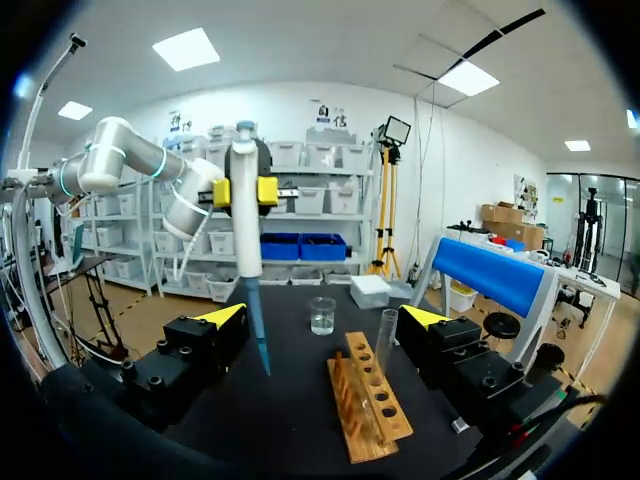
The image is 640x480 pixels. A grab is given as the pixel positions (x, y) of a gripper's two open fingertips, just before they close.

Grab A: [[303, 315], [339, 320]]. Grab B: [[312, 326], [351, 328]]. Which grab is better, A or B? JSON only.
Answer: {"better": "A", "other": "misses"}

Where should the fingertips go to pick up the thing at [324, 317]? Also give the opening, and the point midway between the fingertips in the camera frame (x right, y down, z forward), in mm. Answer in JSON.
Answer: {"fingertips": [[305, 317], [339, 318]], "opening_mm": 83, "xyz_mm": [-5, 207, 492]}

